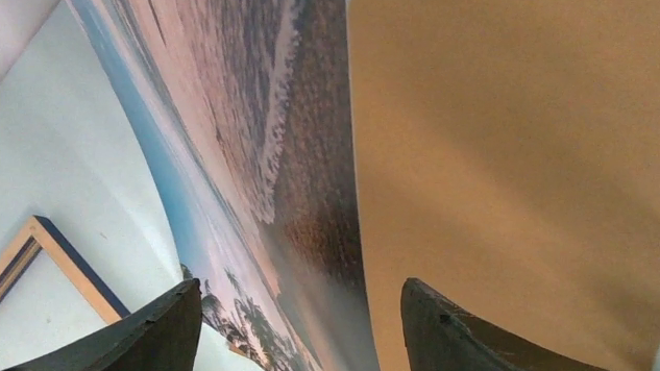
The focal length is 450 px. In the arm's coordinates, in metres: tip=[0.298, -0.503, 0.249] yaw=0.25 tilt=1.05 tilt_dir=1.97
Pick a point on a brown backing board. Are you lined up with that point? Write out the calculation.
Brown backing board: at (545, 92)
Spot straight below the gripper: (375, 300)
Offset right in the picture ≈ 0.141 m
Offset up in the picture ≈ 0.159 m
Picture right, in the arm's axes = (cos(yaw), sin(yaw)) = (cos(0.25), sin(0.25)) = (0.969, 0.247)
Picture up, in the arm's axes = (-sin(yaw), cos(yaw)) = (-0.247, 0.969)
Move = offset right × picture right + offset up × picture up = 0.141 × (0.969, 0.247) + 0.159 × (-0.247, 0.969) = (0.097, 0.189) m
New position = tip + move = (0.298, -0.503) + (0.097, 0.189) = (0.395, -0.314) m
Distance to move = √(0.097² + 0.189²) = 0.212 m
Lined up (within 0.02 m)? 0.212 ≥ 0.02, so no
